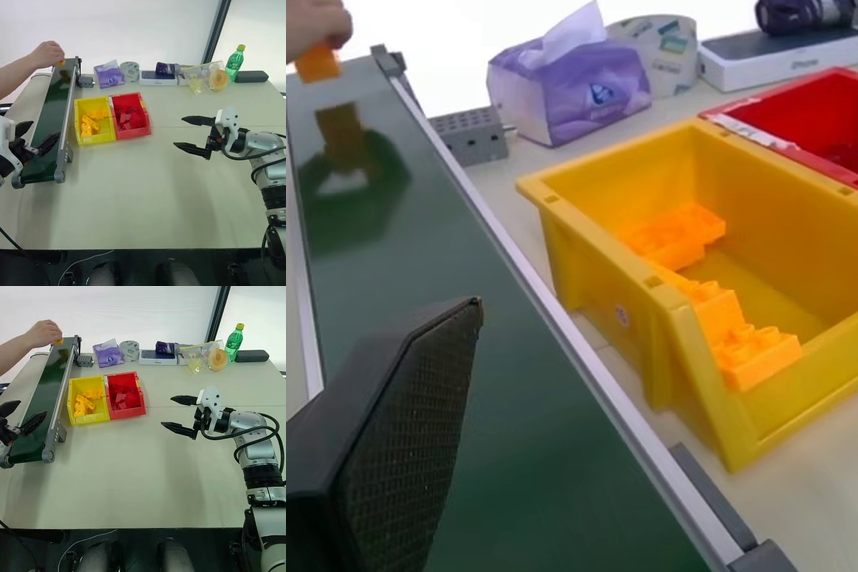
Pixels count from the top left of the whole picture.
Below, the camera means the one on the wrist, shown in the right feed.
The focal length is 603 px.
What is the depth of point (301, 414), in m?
0.067
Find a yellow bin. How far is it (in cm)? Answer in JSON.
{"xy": [750, 279], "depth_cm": 35.0}
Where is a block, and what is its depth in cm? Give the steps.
Location: (321, 61)
Opposite edges: (297, 68), (337, 59)
Size in pixels = √((337 - 297)² + (68 - 59)²) = 41 px
Real size ≈ 2.9 cm
Distance from the camera = focal length × real size / size in pixels = 603 × 2.9 / 41 = 42.7 cm
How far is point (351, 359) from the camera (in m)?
0.075
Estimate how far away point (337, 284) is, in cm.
26.0
